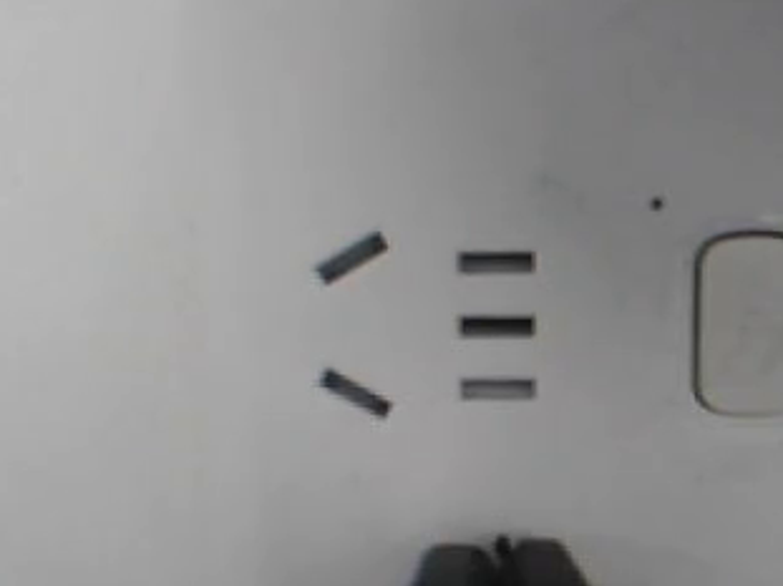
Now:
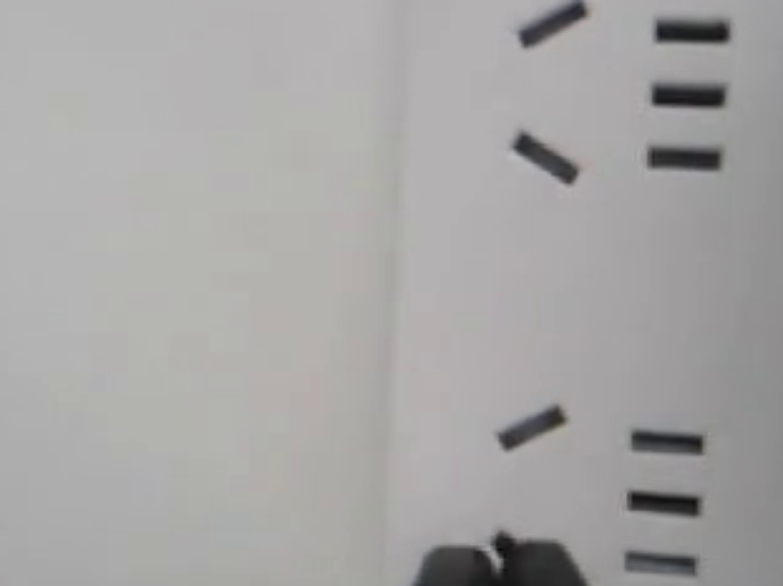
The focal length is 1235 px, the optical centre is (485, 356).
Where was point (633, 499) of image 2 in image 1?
[464, 324]
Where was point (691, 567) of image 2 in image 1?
[528, 388]
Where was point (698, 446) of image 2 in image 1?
[529, 263]
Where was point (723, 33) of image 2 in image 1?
out of view
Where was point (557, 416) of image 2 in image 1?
[378, 243]
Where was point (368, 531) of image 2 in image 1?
[210, 382]
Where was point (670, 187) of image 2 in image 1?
out of view
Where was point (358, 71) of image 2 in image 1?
out of view
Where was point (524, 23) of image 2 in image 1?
out of view
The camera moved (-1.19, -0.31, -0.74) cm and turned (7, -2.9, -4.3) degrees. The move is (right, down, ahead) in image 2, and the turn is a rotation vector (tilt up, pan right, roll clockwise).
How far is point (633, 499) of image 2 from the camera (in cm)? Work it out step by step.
Match in image 1: (464, 324)
Lens distortion: small
Without the rotation = (464, 324) rotated by (-7, 2.9, 4.3) degrees = (523, 476)
Parallax in x = 523 - 633 = -110 px
Pixels from centre = 523 - 485 = 38 px
Depth = (focal length · move right - pixels from centre · move ahead) / parallax = (1235 · (-1.19) - 38 · (-0.74)) / (-110) = (-1469.65 - (-28.12)) / (-110) = -1441.53 / (-110) = 13.1 cm
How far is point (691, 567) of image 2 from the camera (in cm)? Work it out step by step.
Match in image 1: (528, 388)
Lens distortion: small
Without the rotation = (528, 388) rotated by (-7, 2.9, 4.3) degrees = (583, 546)
Parallax in x = 583 - 691 = -108 px
Pixels from centre = 583 - 485 = 98 px
Depth = (focal length · move right - pixels from centre · move ahead) / parallax = (1235 · (-1.19) - 98 · (-0.74)) / (-108) = (-1469.65 - (-72.52)) / (-108) = -1397.13 / (-108) = 12.9 cm
